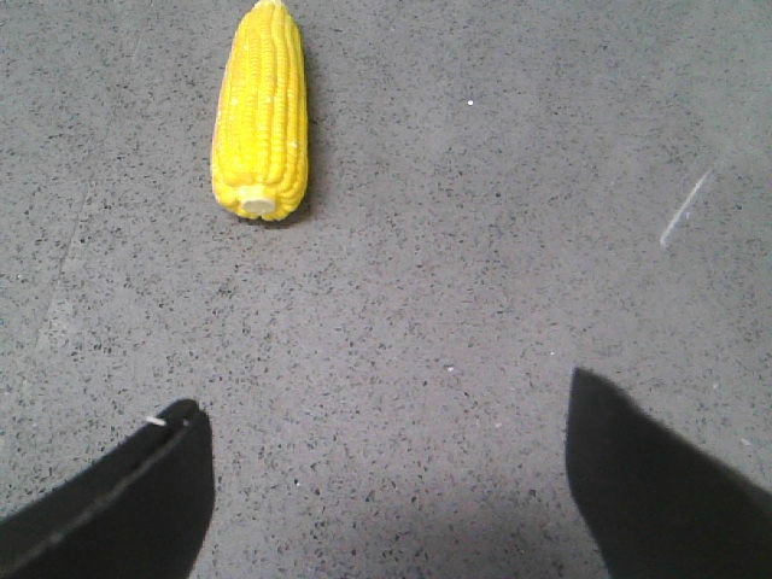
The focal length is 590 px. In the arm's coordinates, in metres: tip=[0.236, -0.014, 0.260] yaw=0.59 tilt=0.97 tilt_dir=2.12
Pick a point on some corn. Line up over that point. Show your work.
Corn: pixel (261, 127)
Spot straight below the gripper: (380, 572)
Offset right in the image ≈ -0.061 m
Offset up in the image ≈ 0.205 m
Image right, in the arm's axes = (cos(yaw), sin(yaw)) = (cos(0.59), sin(0.59)) = (0.831, 0.556)
Image up, in the arm's axes = (-sin(yaw), cos(yaw)) = (-0.556, 0.831)
Move = offset right × image right + offset up × image up = -0.061 × (0.831, 0.556) + 0.205 × (-0.556, 0.831) = (-0.165, 0.136) m
Goal = tip + move = (0.236, -0.014) + (-0.165, 0.136) = (0.071, 0.122) m
Distance to move = √((-0.165)² + 0.136²) = 0.214 m
Lined up before the move (within 0.02 m)? 0.214 ≥ 0.02, so no
